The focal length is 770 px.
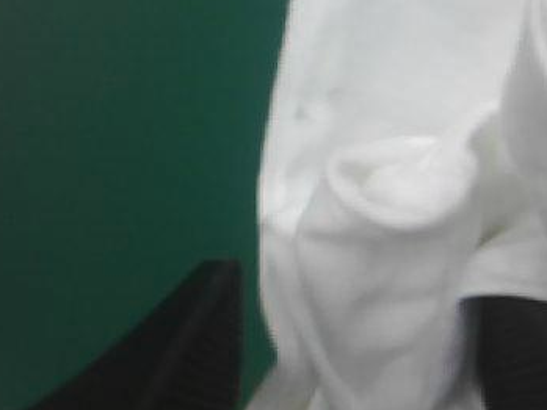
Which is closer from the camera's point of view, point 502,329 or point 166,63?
point 502,329

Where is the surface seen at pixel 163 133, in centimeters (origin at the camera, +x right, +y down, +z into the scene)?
(-4.4, -2.9, 31.6)

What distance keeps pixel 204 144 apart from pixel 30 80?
0.17 m

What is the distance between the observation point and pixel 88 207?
0.35m

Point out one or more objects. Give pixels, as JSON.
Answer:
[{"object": "T-shirt", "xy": [480, 10]}]

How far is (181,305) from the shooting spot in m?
0.10

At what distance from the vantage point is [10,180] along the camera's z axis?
16.42 inches

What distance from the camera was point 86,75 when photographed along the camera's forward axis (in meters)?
0.38

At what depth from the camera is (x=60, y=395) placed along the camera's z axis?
0.09m

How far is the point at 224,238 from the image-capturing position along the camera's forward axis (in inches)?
10.77

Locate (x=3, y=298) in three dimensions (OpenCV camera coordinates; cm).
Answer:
(-12.7, 4.3, 39.4)

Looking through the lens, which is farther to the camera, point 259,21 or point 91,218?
point 91,218

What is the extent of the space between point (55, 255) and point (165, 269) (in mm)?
87

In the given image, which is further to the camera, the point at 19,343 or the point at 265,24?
the point at 19,343

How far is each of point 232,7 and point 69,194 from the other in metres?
0.12

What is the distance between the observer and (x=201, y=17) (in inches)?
12.26

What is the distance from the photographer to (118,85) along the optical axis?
0.35 m

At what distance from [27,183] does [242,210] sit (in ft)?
0.56
